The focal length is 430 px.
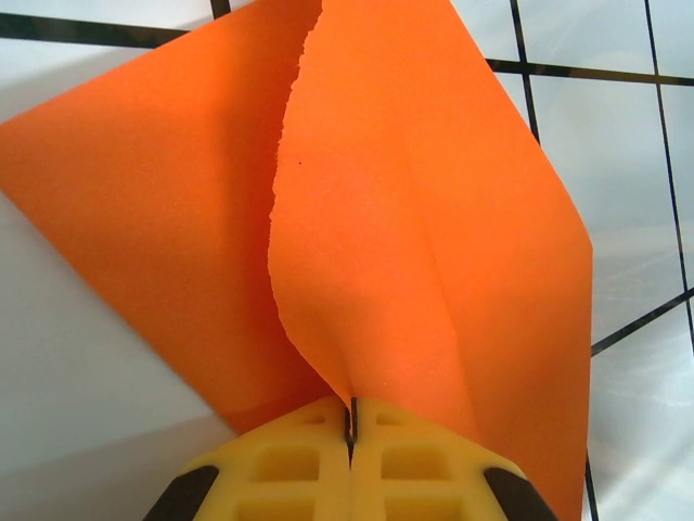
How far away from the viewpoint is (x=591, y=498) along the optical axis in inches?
5.88

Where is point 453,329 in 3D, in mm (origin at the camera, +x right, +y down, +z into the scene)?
(28, 17, 111)

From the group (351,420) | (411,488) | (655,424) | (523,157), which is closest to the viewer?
(411,488)

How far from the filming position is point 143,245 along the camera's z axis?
75mm

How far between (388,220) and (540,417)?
8.0cm

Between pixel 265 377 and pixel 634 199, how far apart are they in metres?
0.17

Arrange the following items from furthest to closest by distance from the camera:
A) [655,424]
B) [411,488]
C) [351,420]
1. [655,424]
2. [351,420]
3. [411,488]

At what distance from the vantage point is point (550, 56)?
0.484ft

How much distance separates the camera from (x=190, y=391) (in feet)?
0.26

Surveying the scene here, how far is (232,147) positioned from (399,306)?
0.05m

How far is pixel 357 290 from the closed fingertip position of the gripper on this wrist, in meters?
0.03

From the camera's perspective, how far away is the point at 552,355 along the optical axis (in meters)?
0.13

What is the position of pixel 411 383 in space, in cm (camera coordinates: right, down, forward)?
(1.6, 2.8, 10.1)

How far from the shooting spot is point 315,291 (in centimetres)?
9.0

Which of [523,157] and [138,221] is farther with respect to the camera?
[523,157]

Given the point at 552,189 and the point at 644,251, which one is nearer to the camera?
the point at 552,189

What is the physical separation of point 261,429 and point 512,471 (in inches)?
1.63

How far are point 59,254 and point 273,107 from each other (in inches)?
1.89

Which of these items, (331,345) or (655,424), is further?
(655,424)

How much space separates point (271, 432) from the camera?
74mm

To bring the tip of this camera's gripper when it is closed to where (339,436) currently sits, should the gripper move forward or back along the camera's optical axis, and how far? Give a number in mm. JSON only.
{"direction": "back", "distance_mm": 21}

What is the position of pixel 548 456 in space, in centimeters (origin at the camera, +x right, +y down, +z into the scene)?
(6.2, 5.9, 13.0)

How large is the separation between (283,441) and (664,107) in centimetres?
22.4

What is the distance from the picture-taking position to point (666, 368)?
184 millimetres

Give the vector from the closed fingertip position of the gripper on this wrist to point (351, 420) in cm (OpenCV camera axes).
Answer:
(0.0, -0.5, -1.5)

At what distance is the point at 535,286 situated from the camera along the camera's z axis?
0.13 m

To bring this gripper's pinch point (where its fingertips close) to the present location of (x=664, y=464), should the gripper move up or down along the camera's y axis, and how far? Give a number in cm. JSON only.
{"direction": "down", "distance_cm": 5.0}
